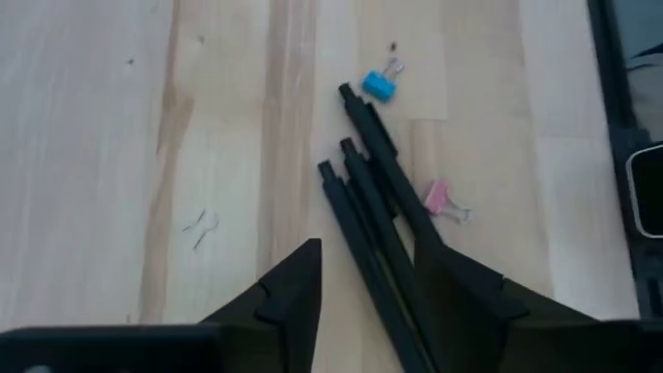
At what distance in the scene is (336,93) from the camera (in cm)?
16.5

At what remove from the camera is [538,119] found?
175mm

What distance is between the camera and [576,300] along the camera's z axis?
157mm

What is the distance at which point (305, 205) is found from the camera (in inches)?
5.99

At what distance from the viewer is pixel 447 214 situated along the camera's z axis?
0.16m

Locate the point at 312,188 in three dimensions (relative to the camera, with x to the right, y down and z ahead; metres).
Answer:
(-0.010, -0.001, 0.154)

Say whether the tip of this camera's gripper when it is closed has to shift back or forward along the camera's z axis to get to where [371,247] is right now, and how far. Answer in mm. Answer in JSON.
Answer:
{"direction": "forward", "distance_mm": 39}

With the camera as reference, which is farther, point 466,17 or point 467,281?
point 466,17

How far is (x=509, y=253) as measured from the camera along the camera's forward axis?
158mm

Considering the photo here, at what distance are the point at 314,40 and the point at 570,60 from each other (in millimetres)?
143

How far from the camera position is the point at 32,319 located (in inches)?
5.13

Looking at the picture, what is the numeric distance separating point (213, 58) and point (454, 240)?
0.473 ft

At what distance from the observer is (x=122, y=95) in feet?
0.50

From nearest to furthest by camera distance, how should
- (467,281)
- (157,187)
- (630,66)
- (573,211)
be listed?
1. (467,281)
2. (157,187)
3. (573,211)
4. (630,66)

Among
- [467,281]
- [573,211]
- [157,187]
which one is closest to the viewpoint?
[467,281]

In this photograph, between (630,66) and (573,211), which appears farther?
(630,66)

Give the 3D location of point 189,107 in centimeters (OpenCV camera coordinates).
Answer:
(-6.8, -3.9, 15.6)

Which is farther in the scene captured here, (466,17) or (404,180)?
(466,17)

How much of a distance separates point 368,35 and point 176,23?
3.78 inches

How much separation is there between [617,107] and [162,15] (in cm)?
24.3

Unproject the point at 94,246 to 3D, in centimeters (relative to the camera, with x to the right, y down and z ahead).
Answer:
(-10.0, 2.3, 13.8)

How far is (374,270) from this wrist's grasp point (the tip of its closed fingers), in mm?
40

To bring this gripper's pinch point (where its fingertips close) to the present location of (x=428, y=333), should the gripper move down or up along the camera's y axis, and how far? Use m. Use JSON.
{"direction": "down", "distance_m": 0.042}

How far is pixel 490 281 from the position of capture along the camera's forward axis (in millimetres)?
72

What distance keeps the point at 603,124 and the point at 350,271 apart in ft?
0.52

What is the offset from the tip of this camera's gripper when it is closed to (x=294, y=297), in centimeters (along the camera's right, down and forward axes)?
(-1.8, 0.3, -4.2)

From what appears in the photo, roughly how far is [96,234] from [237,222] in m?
0.06
